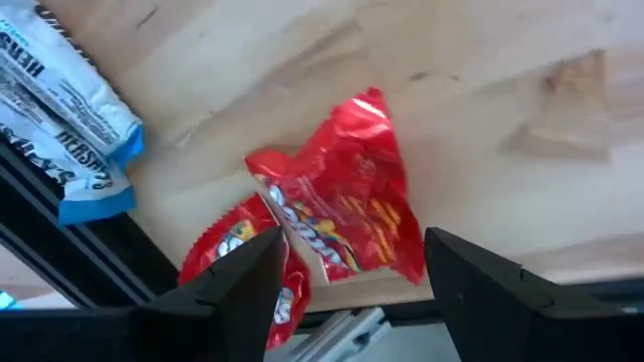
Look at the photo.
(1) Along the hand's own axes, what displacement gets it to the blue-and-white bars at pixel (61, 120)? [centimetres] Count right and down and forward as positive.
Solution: -11.7, -3.5, 3.5
